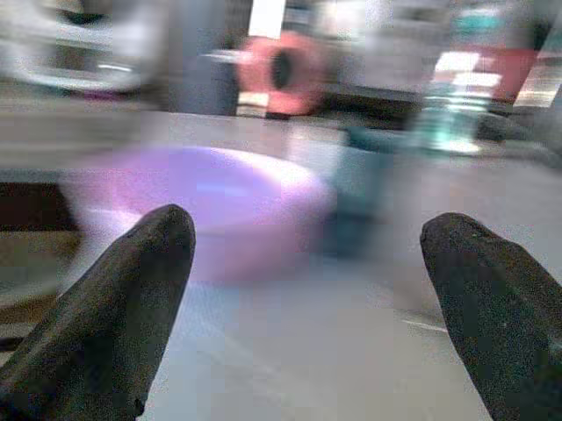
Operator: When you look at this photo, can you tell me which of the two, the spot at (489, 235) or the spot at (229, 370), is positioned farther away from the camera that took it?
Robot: the spot at (229, 370)
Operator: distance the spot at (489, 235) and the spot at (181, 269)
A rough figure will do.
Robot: 75 millimetres
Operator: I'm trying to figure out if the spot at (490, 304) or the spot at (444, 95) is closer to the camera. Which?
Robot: the spot at (490, 304)
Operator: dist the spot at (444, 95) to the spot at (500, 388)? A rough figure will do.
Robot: 611 millimetres
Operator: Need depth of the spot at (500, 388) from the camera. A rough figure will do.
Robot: 69 millimetres
